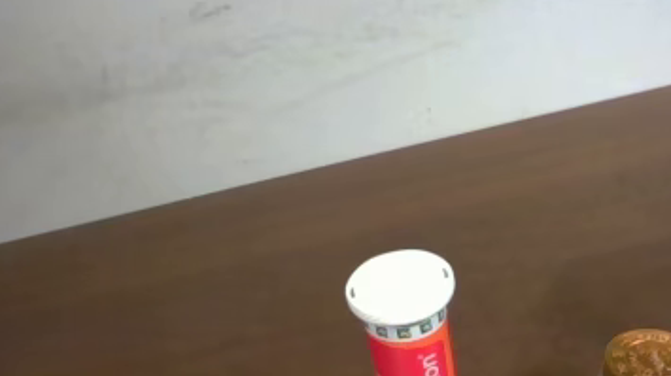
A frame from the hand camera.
**How far off is the white cap from whoever took this picture?
(1) 20.0 inches
(2) 7.2 inches
(3) 12.0 inches**
(2)

**How wide does the white cap measure?
(1) 0.6 inches
(2) 2.7 inches
(3) 1.3 inches**
(3)

